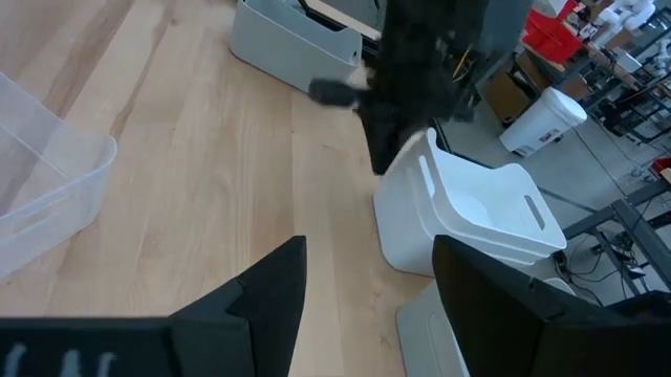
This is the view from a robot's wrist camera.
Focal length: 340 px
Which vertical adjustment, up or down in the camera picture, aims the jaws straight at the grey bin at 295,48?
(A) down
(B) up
(B) up
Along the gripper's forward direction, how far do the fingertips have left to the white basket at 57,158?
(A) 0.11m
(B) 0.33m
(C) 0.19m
(C) 0.19m
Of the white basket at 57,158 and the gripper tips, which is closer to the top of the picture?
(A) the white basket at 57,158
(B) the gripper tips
(A) the white basket at 57,158
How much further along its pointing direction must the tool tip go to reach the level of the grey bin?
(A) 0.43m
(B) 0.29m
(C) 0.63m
(A) 0.43m
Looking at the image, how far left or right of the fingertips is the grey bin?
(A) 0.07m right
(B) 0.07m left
(B) 0.07m left
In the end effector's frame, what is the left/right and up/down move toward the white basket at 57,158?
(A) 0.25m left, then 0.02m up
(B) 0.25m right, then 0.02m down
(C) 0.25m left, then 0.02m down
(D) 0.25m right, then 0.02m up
(C) 0.25m left, then 0.02m down
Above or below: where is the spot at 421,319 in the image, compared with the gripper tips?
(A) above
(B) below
(B) below
